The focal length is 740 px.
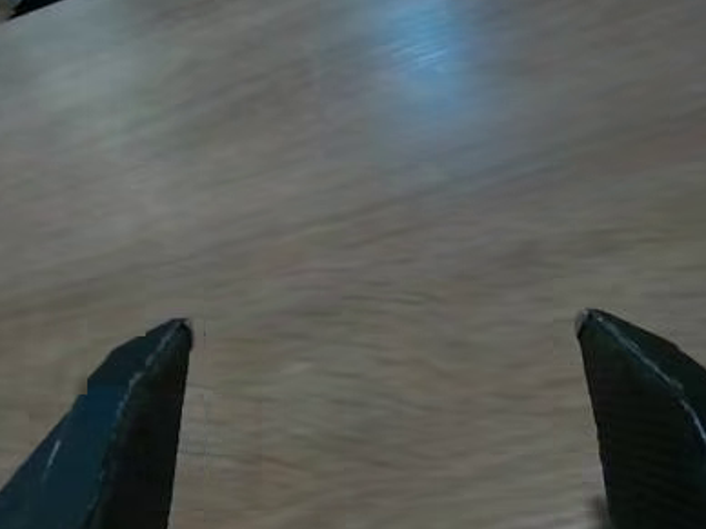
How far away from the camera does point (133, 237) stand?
0.773 feet

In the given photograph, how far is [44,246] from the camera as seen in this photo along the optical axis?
24.5cm

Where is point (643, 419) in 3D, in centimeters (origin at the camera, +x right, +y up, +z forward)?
(3.5, -1.9, 9.1)

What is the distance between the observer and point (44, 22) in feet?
1.222

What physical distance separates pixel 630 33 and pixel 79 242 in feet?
0.623

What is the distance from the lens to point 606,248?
0.180 m

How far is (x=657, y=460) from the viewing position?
8.6cm

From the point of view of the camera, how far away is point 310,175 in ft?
0.759

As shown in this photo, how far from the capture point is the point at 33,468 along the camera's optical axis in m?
0.074

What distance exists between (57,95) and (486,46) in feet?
0.609

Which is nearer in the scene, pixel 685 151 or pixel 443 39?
pixel 685 151

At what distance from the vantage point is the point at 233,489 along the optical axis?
163mm

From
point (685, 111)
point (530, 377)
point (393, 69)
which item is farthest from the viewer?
point (393, 69)

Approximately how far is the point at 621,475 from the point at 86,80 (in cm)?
28.7

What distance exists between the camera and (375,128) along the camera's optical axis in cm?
23.8

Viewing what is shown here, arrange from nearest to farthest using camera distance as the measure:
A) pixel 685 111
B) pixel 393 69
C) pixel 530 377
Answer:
pixel 530 377, pixel 685 111, pixel 393 69

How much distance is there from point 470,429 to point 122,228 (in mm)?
138

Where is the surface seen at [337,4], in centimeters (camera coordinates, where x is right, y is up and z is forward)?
(-0.7, 10.7, 30.0)

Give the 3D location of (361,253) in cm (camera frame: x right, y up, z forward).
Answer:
(0.2, 0.3, 20.2)

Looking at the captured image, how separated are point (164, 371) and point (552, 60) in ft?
0.600

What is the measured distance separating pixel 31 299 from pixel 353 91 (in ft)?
0.415
